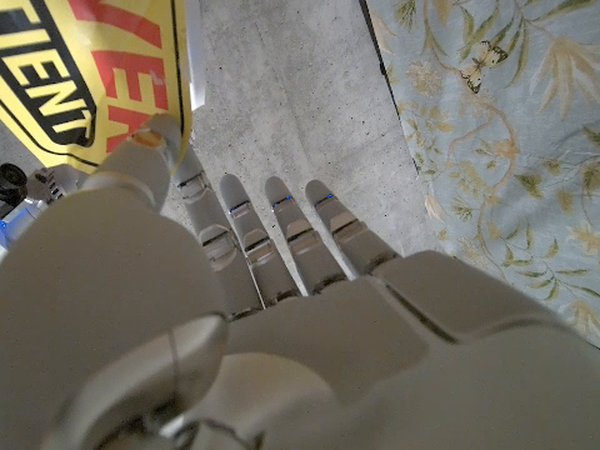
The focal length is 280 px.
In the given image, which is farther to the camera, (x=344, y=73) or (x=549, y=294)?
(x=344, y=73)

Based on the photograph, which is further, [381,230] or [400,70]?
[381,230]

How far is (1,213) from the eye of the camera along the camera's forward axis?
176 mm

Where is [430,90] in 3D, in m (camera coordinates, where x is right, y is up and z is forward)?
(0.257, 0.251, 0.627)

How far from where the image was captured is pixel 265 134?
742 mm

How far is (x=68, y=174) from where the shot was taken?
208 mm

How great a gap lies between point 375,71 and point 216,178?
1.707 ft

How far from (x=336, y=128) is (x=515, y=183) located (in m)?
0.42

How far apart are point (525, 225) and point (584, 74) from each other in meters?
0.27

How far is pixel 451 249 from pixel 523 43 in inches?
21.00

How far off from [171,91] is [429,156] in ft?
2.38

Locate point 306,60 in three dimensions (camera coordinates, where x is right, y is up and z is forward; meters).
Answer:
(0.011, 0.386, 0.735)

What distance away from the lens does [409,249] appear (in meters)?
1.08

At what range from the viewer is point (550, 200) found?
21.07 inches

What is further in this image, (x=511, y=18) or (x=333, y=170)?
(x=333, y=170)

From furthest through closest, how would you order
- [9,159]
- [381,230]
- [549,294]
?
[381,230], [549,294], [9,159]

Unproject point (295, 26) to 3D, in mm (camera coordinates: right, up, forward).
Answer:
(-17, 444, 698)

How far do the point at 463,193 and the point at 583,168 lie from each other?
0.25 metres

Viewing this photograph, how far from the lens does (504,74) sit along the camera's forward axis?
496 millimetres

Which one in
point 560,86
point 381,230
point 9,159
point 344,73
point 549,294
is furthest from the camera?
point 381,230

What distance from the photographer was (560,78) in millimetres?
440

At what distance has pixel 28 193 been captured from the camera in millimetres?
189

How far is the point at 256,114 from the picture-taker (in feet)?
2.35
